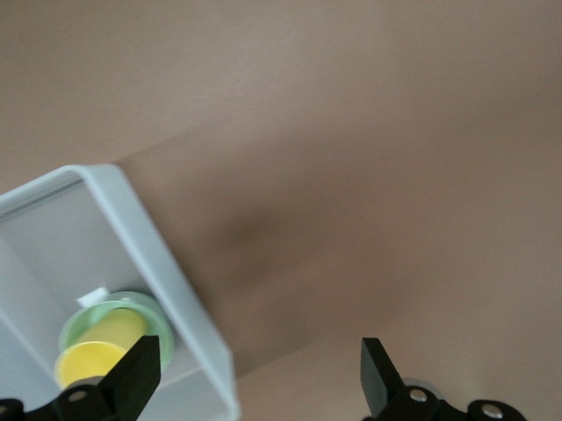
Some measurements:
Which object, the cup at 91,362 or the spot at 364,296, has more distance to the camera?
The spot at 364,296.
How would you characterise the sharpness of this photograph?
The image is somewhat soft and lacks fine detail, particularly across the brown surface.
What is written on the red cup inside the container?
There is no red cup; the cups are yellow and green.
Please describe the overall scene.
A pale grey-blue container sits on a plain brown surface at the lower left, holding a yellow cup and a light green round item. Two black gripper fingers extend into view along the bottom edge, and the rest of the surface is empty apart from soft shadows.
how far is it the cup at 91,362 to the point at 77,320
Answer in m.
0.058 meters.
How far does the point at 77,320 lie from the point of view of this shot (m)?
0.375 meters.
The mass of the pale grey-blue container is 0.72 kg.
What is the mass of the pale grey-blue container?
0.72 kg
